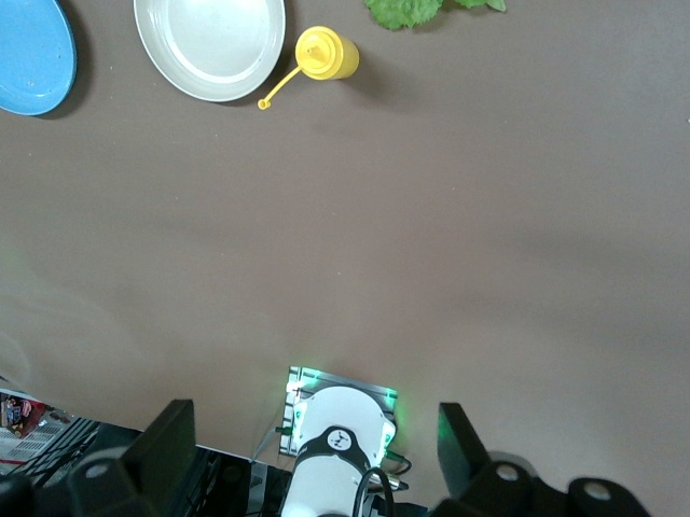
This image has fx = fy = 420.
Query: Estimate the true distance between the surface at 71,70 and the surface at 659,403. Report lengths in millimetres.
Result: Close to 1003 millimetres.
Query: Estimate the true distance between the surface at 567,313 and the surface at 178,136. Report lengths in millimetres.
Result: Close to 631 millimetres.
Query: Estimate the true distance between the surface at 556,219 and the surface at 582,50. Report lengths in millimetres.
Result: Close to 207 millimetres.
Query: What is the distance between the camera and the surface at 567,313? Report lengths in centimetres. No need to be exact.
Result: I'd estimate 62 centimetres.
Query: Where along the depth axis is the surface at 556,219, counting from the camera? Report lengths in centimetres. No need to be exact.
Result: It's roughly 56 centimetres from the lens.
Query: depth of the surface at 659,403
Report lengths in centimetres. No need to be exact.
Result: It's 65 centimetres away.
